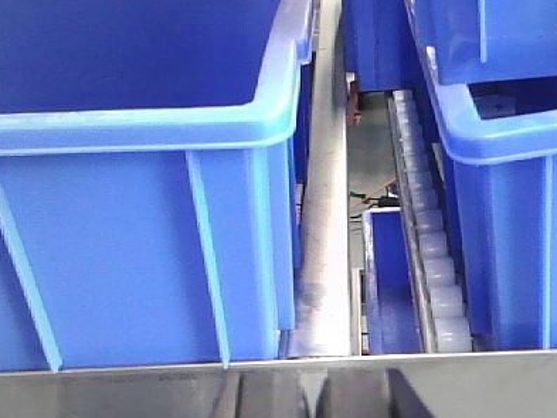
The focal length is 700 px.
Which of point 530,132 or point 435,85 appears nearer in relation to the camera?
point 530,132

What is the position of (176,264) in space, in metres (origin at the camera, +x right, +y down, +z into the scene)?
(-0.054, 0.029, 0.370)

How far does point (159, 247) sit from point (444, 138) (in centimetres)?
15.5

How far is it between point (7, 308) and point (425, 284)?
0.260m

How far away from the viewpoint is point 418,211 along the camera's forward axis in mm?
550

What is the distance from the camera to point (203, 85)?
0.647 m

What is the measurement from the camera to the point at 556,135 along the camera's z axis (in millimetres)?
317

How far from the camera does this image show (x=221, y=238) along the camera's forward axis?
364mm

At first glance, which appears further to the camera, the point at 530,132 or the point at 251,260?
the point at 251,260

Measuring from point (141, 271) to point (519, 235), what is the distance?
198 mm

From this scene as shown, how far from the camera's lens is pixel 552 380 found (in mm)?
384

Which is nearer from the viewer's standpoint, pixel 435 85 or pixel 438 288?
pixel 435 85

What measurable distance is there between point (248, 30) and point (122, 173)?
317 mm

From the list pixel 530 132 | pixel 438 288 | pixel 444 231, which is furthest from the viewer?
pixel 444 231

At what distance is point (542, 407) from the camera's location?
389 millimetres

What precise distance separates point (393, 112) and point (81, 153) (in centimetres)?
53.9

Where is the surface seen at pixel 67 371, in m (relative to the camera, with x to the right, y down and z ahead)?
(-0.120, 0.093, 0.403)

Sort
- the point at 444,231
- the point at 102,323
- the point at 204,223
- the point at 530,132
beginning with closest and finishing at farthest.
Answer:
the point at 530,132, the point at 204,223, the point at 102,323, the point at 444,231

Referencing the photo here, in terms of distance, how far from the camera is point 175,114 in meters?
0.331

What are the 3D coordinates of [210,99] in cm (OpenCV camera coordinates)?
(-6.3, -10.1, 65.1)

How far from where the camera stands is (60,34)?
64.3 cm

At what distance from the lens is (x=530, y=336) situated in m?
0.388

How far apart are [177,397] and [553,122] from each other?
248 mm
